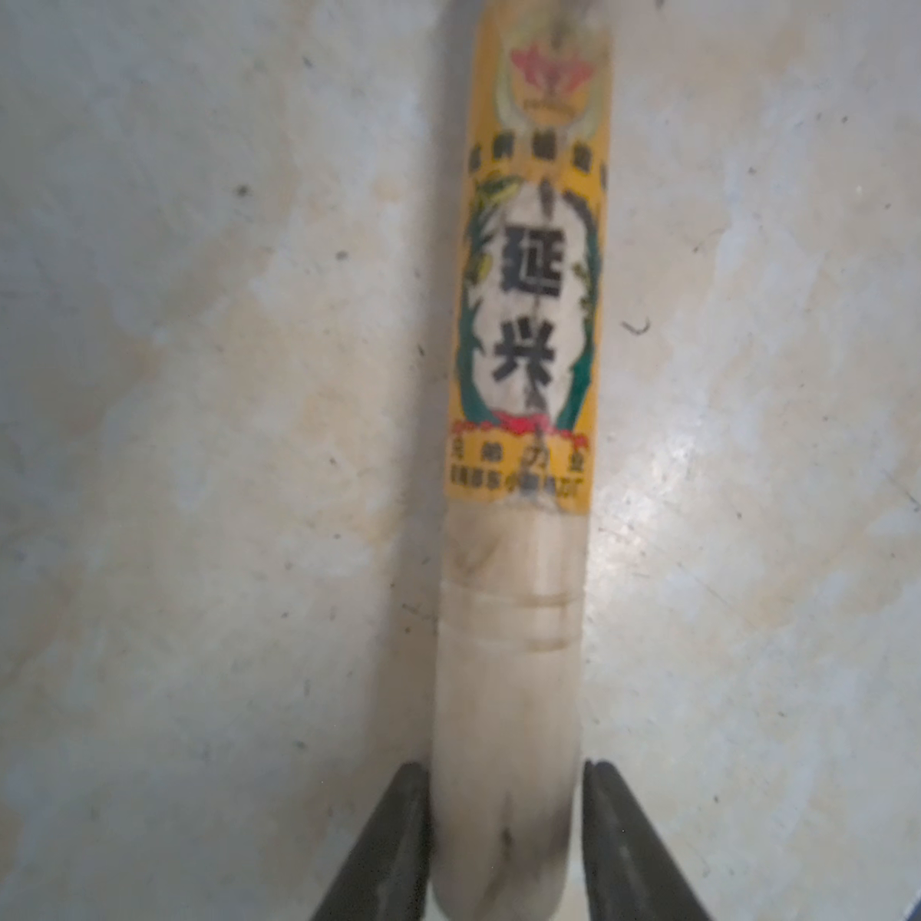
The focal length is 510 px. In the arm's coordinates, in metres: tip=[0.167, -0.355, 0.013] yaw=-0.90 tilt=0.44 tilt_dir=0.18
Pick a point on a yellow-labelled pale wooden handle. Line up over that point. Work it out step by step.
Yellow-labelled pale wooden handle: at (523, 381)
Spot straight below the gripper: (493, 779)
Offset right in the image ≈ 0.001 m
Offset up in the image ≈ 0.066 m
Image right, in the arm's axes = (cos(yaw), sin(yaw)) = (cos(-0.90), sin(-0.90)) = (0.622, -0.783)
Image up, in the arm's axes = (-sin(yaw), cos(yaw)) = (0.783, 0.622)
Move = offset right · image right + offset up · image up = 0.001 · (0.622, -0.783) + 0.066 · (0.783, 0.622) = (0.052, 0.040) m
New position = tip + move = (0.167, -0.355) + (0.052, 0.040) = (0.219, -0.315) m
Distance to move = √(0.052² + 0.040²) = 0.066 m
Lined up already (within 0.02 m)? 0.066 ≥ 0.02, so no
